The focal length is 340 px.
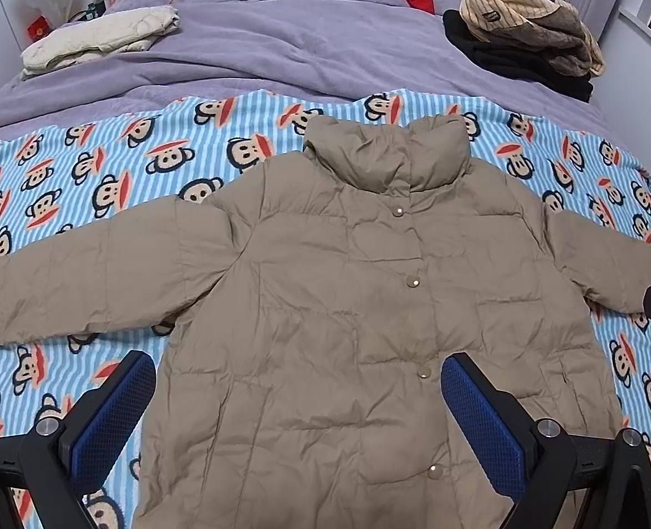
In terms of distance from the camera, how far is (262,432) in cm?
29.1

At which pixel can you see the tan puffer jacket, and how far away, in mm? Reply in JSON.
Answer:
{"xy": [337, 320], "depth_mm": 359}

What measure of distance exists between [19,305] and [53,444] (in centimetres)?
43.6

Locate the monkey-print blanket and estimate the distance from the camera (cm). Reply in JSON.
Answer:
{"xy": [32, 187], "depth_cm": 43.7}

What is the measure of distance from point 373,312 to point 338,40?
644 mm

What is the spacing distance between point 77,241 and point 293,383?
0.339 m

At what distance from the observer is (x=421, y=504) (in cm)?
25.1

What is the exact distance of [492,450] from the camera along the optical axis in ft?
0.252

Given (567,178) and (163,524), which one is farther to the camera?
(567,178)

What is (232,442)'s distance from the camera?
283mm

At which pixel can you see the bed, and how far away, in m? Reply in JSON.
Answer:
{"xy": [271, 37], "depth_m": 0.666}

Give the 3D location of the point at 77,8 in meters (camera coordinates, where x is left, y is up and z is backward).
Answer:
(1.414, 1.510, -1.166)

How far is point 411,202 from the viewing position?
0.445 m

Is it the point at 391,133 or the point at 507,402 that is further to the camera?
the point at 391,133

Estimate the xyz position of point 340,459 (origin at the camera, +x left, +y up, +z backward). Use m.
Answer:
(-0.017, -0.181, -0.281)

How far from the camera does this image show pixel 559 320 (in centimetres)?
35.5

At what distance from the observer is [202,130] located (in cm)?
51.0

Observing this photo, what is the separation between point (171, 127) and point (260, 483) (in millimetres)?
537

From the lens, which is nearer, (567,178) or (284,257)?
(284,257)

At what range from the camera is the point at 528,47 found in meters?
0.636
